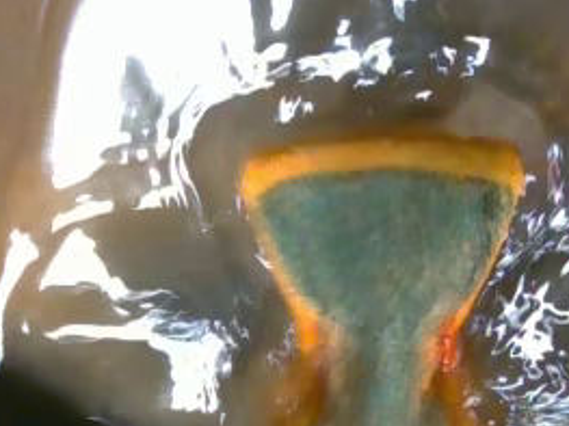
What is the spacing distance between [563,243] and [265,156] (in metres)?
0.069

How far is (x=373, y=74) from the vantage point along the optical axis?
152 millimetres

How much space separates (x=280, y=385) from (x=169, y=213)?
0.162 feet

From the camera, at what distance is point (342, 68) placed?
0.152 metres

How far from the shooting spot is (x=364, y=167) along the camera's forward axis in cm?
13.7

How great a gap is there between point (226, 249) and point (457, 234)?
5.6 centimetres

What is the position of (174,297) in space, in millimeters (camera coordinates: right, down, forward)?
(-27, 21, 173)

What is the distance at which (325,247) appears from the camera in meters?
0.139

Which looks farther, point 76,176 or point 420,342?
point 76,176

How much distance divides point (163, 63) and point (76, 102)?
0.074 feet

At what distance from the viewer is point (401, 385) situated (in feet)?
0.467

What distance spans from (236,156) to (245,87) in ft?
0.050

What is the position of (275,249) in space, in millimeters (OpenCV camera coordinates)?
(-2, 8, 143)

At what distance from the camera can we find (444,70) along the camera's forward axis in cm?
15.1

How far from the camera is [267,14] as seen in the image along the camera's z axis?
0.152m

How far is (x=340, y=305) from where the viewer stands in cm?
14.1

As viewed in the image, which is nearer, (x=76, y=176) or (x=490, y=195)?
(x=490, y=195)

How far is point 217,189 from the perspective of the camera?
0.532 ft

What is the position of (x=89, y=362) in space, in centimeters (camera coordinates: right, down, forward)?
(-5.0, 3.9, 18.0)

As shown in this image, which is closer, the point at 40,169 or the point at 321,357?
the point at 321,357

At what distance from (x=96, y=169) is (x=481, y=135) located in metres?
0.087
